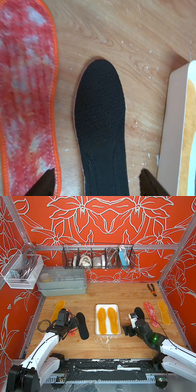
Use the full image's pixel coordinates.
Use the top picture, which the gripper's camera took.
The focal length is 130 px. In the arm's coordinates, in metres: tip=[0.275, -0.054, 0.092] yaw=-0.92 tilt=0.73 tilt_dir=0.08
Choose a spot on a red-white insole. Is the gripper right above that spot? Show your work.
Red-white insole: at (21, 94)
Spot straight below the gripper: (69, 151)
Gap right in the image ~ -0.057 m
Gap up in the image ~ 0.065 m
Image right, in the arm's axes = (cos(yaw), sin(yaw)) = (cos(-0.92), sin(-0.92)) = (0.606, -0.796)
Image up, in the arm's axes = (-sin(yaw), cos(yaw)) = (0.796, 0.606)
Move = gap right * image right + gap up * image up = -0.057 * (0.606, -0.796) + 0.065 * (0.796, 0.606) = (0.017, 0.085) m
Target = tip + move = (0.275, -0.054) + (0.017, 0.085) = (0.292, 0.031) m
Distance to move = sqrt(0.017**2 + 0.085**2) = 0.087 m
Lined up (within 0.02 m)? 0.087 >= 0.02, so no
